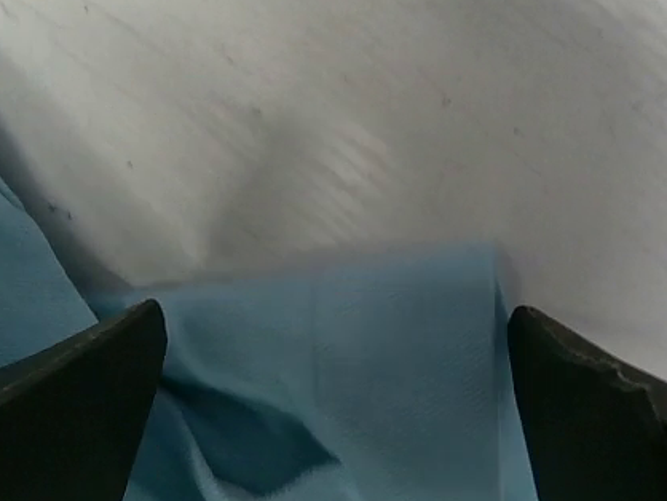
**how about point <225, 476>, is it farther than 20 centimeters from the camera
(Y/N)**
N

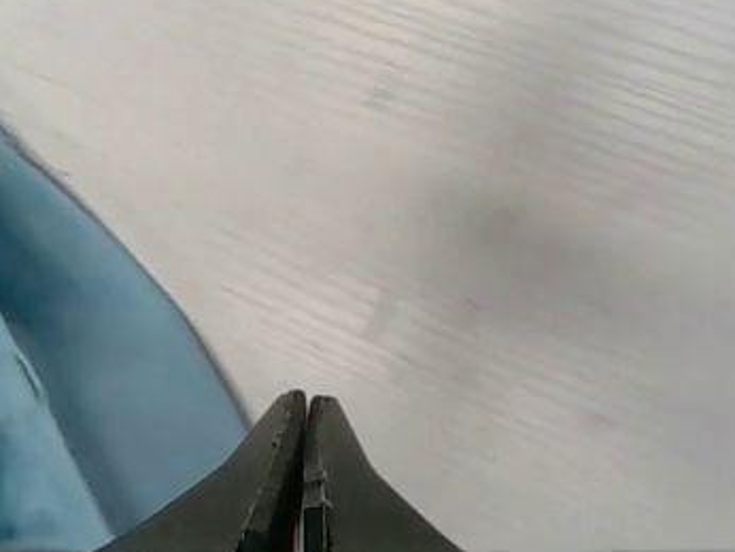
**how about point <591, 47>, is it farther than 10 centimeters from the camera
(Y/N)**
Y

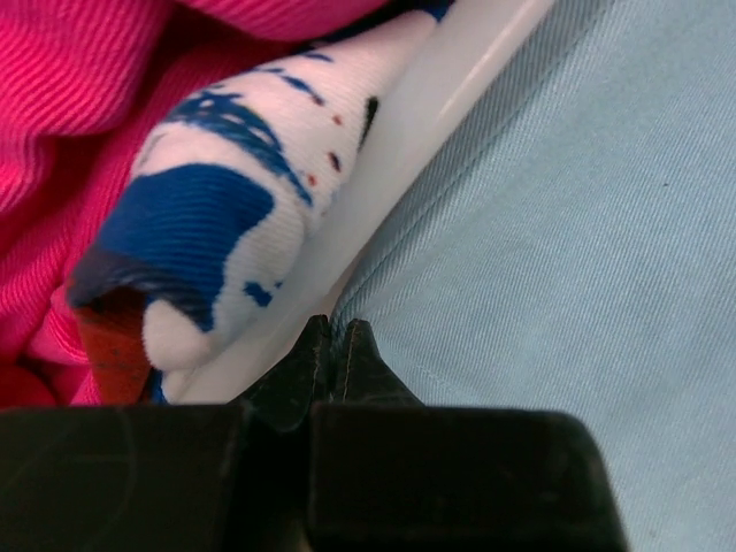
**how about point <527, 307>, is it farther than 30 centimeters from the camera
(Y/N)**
N

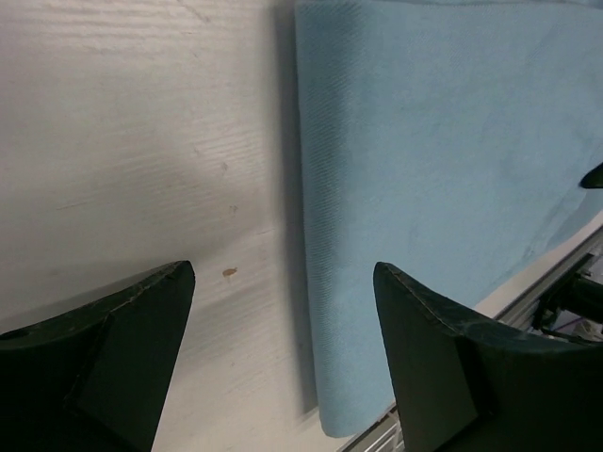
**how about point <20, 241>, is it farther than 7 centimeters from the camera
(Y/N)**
Y

